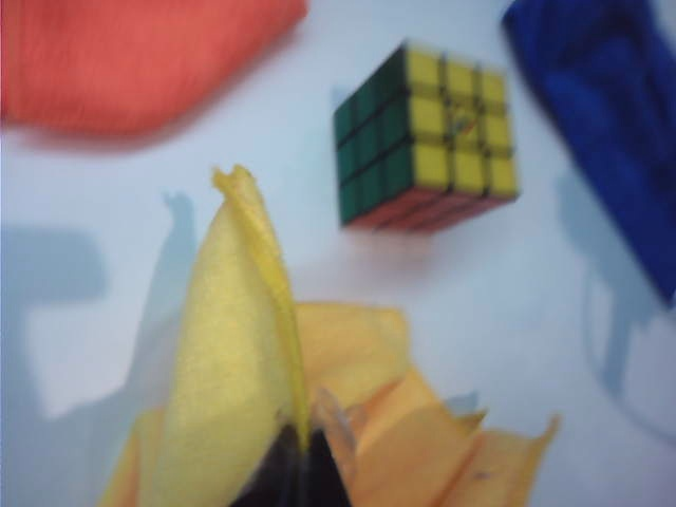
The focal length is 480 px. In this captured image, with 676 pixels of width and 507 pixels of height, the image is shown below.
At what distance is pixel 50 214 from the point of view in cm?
16.8

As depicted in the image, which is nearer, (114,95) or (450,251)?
(114,95)

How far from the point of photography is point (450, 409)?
23.6cm

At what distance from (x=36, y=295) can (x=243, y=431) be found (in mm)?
102

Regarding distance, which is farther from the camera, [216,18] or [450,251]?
[450,251]

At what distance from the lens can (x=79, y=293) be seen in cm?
16.8

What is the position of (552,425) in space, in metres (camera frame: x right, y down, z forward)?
(0.114, 0.095, 0.267)

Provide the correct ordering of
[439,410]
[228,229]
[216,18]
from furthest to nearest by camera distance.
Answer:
[439,410] > [216,18] > [228,229]

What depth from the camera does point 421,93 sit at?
0.602 feet

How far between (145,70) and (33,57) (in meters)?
0.04

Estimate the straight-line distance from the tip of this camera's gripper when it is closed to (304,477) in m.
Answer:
0.01

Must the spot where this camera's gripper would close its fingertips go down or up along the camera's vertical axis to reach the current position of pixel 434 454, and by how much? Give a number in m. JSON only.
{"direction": "down", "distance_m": 0.048}

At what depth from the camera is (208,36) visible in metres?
0.19

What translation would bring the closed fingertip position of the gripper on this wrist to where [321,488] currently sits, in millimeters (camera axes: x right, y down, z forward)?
(5, 0, -16)

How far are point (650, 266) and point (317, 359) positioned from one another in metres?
0.28

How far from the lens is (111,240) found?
17.6 centimetres

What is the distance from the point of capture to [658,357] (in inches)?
13.03

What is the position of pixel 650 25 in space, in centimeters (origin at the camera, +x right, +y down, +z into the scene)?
(20.4, -15.4, 32.2)

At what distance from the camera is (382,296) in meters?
0.23

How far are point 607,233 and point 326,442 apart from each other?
0.994 feet

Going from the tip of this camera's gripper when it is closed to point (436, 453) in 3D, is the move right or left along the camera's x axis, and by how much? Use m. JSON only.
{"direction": "right", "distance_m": 0.048}

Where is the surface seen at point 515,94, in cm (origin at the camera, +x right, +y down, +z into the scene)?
(10.6, -10.1, 30.3)

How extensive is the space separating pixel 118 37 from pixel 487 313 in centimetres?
21.1

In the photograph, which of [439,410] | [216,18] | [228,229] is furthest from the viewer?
[439,410]

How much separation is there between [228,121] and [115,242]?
0.226 ft

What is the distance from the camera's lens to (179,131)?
7.66 inches
